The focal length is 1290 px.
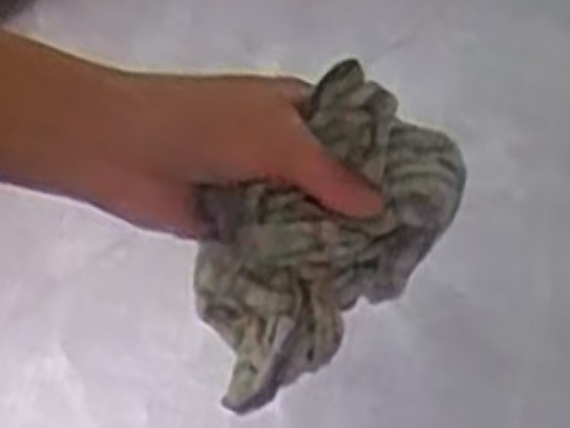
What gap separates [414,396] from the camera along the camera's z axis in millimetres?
1408

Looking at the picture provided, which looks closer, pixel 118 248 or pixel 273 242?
pixel 273 242

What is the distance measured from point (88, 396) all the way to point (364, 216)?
3.329ft

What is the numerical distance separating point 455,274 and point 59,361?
1.509ft

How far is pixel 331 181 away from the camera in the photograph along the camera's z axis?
0.477m

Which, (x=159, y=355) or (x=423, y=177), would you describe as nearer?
(x=423, y=177)

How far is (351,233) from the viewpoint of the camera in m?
0.477

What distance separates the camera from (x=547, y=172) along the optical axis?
1.591 metres

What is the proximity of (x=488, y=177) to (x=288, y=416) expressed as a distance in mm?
400

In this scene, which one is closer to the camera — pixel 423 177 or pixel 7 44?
pixel 7 44

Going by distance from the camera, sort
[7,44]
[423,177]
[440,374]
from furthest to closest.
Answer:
1. [440,374]
2. [423,177]
3. [7,44]

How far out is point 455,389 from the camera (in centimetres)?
142.0

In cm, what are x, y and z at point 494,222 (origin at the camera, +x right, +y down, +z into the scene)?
(24.5, 1.0, 153.1)

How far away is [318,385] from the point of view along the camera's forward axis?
1.383 m

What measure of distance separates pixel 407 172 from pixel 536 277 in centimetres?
105.5

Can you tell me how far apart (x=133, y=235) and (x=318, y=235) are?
1.016m

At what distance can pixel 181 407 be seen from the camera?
1.418 meters

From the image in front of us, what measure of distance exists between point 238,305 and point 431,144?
96mm

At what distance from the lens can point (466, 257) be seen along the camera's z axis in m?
1.498

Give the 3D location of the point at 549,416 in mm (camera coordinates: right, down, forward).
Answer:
(286, 219, 1425)

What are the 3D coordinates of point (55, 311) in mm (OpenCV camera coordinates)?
(-269, 115, 1503)

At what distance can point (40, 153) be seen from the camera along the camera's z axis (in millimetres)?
450

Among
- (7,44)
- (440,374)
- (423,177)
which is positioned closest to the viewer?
(7,44)
